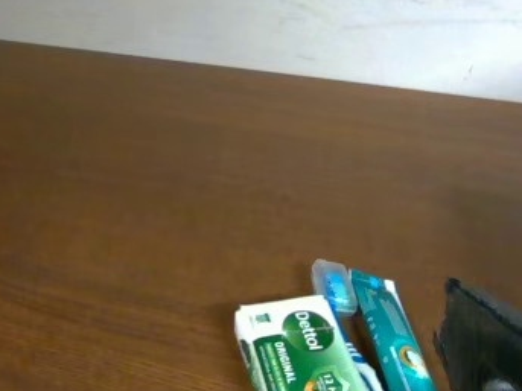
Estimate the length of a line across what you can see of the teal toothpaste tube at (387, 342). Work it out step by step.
Real size ≈ 2.3 cm
Endpoints: (374, 348), (411, 334)
Size in the image = √((411 - 374)² + (348 - 334)²) = 40 px
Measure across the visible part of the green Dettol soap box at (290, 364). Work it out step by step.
Real size ≈ 5.1 cm
Endpoints: (252, 378), (344, 345)
Size in the image = √((344 - 252)² + (378 - 345)²) = 98 px
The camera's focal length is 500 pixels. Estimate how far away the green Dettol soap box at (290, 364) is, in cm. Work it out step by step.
Depth = focal length · real size / size in the image = 500 · 5.1 / 98 = 26.0 cm
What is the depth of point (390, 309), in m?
0.29
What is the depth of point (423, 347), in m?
0.29
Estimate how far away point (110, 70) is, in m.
0.64
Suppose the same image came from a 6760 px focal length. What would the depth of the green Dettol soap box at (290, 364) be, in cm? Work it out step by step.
Depth = focal length · real size / size in the image = 6760 · 5.1 / 98 = 351.8 cm
